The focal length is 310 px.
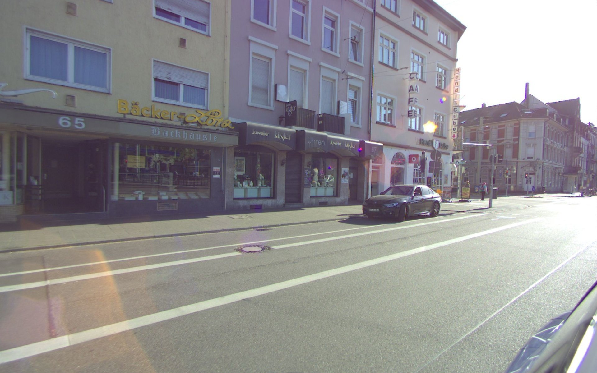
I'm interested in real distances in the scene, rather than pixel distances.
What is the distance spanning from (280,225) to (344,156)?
885cm

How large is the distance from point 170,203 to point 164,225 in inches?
100

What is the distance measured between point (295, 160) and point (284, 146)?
1.42 metres

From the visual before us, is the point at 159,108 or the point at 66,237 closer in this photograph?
the point at 66,237

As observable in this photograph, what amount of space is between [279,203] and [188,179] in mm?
4591

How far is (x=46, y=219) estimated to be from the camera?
9.50m

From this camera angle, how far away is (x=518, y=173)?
157 ft

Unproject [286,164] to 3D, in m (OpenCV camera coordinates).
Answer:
(-0.40, -0.89, 15.72)

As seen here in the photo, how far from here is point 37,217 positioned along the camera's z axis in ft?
30.7

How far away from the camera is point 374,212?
12716 mm

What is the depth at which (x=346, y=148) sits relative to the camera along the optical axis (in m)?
17.1

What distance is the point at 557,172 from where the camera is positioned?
170ft

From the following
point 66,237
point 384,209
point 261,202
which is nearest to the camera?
point 66,237

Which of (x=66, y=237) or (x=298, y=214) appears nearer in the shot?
(x=66, y=237)

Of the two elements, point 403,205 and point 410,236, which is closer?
point 410,236

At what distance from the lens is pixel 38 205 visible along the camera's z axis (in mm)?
10591

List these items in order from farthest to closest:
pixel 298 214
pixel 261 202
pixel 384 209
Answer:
pixel 261 202 > pixel 298 214 > pixel 384 209

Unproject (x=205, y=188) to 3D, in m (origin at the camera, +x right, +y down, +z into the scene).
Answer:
(-3.88, 0.25, 13.48)

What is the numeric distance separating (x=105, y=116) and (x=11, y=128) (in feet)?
8.53

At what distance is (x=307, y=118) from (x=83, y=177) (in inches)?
409

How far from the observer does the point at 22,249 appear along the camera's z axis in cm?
652

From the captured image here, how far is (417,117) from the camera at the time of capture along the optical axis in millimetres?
23367

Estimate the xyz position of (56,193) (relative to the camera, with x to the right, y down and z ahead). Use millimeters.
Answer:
(-11384, 492, 14740)
